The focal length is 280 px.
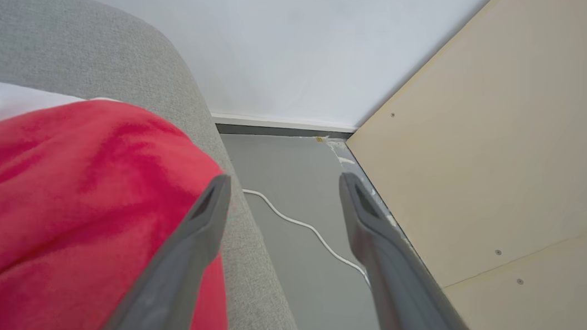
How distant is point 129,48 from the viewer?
26.9cm

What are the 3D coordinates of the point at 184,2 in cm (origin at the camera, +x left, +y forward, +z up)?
(16.7, 42.7, 25.1)

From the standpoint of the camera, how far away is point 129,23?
300 millimetres

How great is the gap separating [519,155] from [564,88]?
0.500 feet

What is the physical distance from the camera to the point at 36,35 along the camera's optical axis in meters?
0.208

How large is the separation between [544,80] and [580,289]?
1.384 ft

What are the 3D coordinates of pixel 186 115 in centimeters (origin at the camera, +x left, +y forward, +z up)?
(9.7, 25.2, 4.5)

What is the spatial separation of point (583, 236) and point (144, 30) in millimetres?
801

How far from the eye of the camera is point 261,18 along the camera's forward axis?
1.642ft

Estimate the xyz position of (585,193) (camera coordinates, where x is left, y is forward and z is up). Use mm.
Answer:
(-561, 498, -54)

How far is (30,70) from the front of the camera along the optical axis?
185mm

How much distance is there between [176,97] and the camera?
0.860ft

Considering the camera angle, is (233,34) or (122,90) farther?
(233,34)

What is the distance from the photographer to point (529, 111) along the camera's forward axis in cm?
57.4

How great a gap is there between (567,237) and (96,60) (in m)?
0.799

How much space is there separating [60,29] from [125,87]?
0.245 ft

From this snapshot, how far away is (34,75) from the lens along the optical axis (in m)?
0.184

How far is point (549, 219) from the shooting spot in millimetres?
538

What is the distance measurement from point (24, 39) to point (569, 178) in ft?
2.685
